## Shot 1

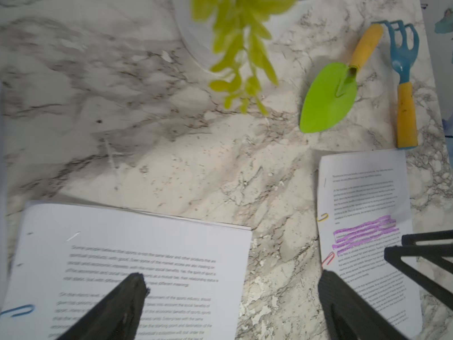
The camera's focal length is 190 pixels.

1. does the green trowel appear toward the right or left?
Right
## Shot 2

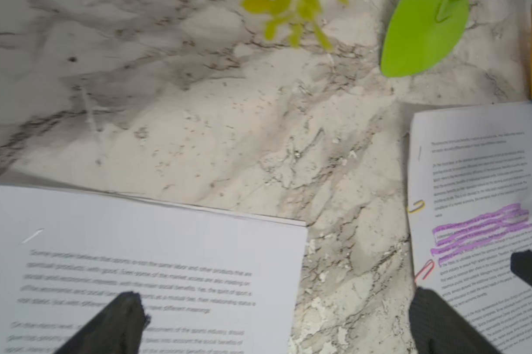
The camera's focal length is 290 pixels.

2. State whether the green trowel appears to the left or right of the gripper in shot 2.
Right
